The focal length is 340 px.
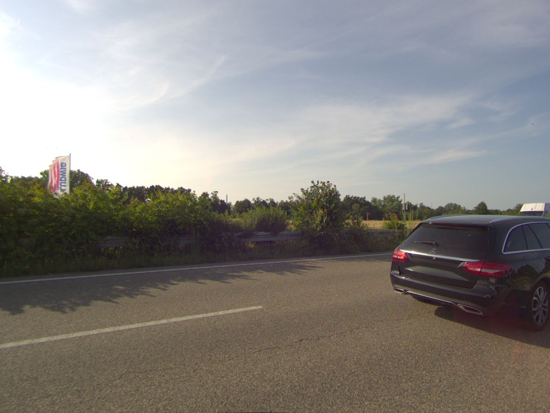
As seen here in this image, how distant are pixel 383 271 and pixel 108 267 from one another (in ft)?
20.9

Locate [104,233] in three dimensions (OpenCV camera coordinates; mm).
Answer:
(-4504, 692, 8717)

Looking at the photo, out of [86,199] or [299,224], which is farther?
[299,224]

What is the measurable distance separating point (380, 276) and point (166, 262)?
6.22 m

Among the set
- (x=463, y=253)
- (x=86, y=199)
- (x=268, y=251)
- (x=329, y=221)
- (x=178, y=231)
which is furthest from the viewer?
(x=329, y=221)

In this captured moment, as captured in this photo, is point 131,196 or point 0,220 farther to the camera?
point 131,196

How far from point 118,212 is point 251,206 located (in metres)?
4.31

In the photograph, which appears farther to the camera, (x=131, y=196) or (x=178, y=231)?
(x=178, y=231)

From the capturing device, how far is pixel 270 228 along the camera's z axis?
37.7 ft

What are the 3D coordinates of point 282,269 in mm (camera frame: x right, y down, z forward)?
(174, 1464, 8179)

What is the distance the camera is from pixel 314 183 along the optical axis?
1289 centimetres

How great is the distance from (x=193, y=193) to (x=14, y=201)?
4.56 metres

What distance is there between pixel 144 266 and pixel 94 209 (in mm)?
2116

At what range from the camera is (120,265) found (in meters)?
7.95

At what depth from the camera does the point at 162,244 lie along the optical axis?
9440 mm

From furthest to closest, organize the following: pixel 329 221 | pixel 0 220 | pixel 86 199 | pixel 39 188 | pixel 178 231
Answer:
pixel 329 221 > pixel 178 231 > pixel 86 199 > pixel 39 188 > pixel 0 220

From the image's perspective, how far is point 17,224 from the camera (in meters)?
7.53

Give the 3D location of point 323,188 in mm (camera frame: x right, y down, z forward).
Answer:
(1802, -634, 12717)

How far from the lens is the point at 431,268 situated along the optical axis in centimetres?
353

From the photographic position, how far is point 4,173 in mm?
8127

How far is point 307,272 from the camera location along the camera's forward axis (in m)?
7.87

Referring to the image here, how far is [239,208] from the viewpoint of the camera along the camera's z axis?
11130 mm

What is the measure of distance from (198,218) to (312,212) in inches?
157
